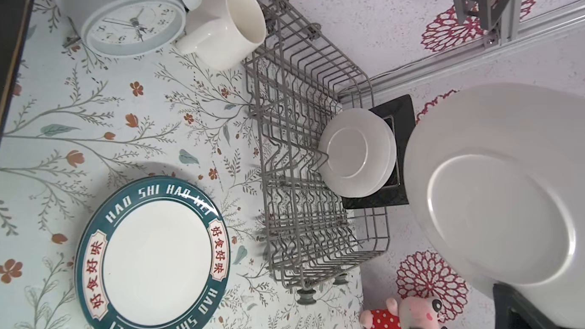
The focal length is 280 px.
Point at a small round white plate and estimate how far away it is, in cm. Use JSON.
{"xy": [356, 142], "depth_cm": 59.3}
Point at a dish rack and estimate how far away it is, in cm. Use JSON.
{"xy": [305, 81], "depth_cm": 63.6}
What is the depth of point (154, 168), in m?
0.339
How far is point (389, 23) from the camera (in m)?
0.569
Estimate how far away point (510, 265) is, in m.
0.201
